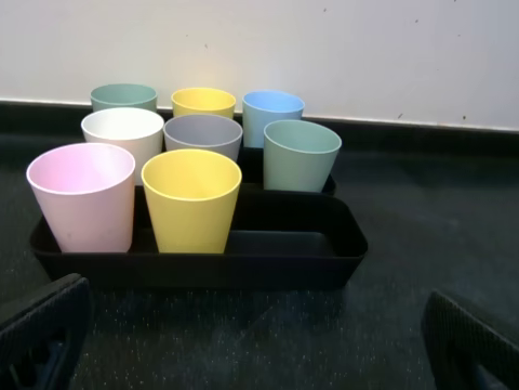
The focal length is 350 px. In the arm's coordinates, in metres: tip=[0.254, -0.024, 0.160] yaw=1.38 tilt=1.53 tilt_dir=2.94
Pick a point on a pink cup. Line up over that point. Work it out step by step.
Pink cup: at (82, 197)
Spot straight below the gripper: below the picture
Gap right in the picture ≈ -0.115 m
Gap up in the picture ≈ 0.143 m
Picture right, in the arm's axes = (cos(yaw), sin(yaw)) = (cos(1.38), sin(1.38)) = (0.190, 0.982)
Picture up, in the arm's axes = (-sin(yaw), cos(yaw)) = (-0.982, 0.190)
Move = gap right × picture right + gap up × picture up = -0.115 × (0.190, 0.982) + 0.143 × (-0.982, 0.190) = (-0.162, -0.086) m
New position = tip + move = (0.254, -0.024) + (-0.162, -0.086) = (0.092, -0.110) m
Distance to move = √((-0.162)² + (-0.086)²) = 0.183 m
Lined up before the move (within 0.02 m)? 0.183 ≥ 0.02, so no
